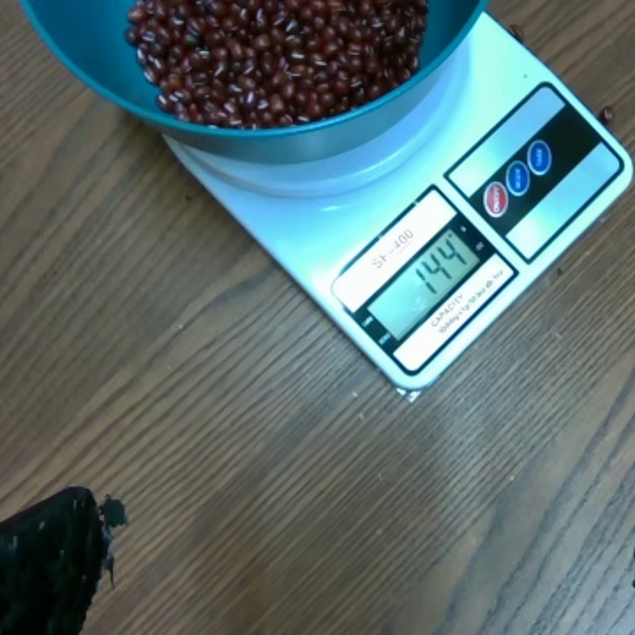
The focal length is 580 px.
Operator: If this photo were printed mirror-reversed across a two-page spread, which page would the scale @ (415, 228) be on, right or left?
Robot: left
Operator: After a quarter turn to the left, which edge would the display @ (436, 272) be closer to, the top or bottom?
Robot: top
Operator: Would panning the wrist camera slightly right bring the display nearer the image centre?
Robot: yes
